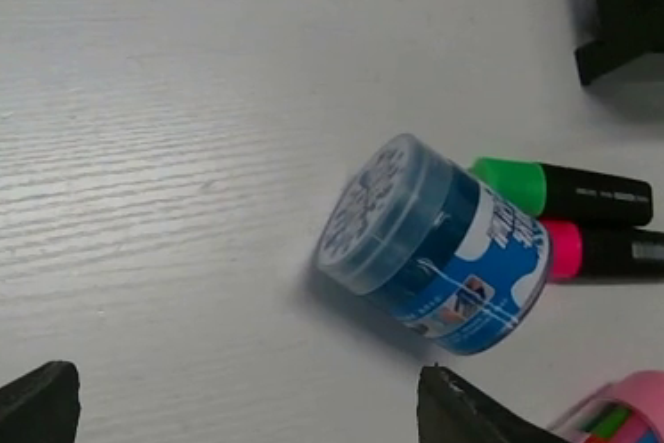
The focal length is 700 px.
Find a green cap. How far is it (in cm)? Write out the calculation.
Location: (518, 180)
Opposite edges: (490, 158), (545, 198)
Apparent span = sqrt((545 - 490)^2 + (198 - 158)^2) = 68 px
Actual span ≈ 3.3 cm
Distance from the camera = focal length * actual span / apparent span = 700 * 3.3 / 68 = 34.0 cm
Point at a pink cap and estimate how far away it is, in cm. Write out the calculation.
Location: (565, 237)
Opposite edges: (561, 222), (570, 278)
Apparent span = sqrt((570 - 561)^2 + (278 - 222)^2) = 57 px
Actual span ≈ 2.7 cm
Distance from the camera = focal length * actual span / apparent span = 700 * 2.7 / 57 = 33.2 cm
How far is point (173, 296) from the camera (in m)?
0.281
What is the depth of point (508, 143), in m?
0.341
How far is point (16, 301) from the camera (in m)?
0.261
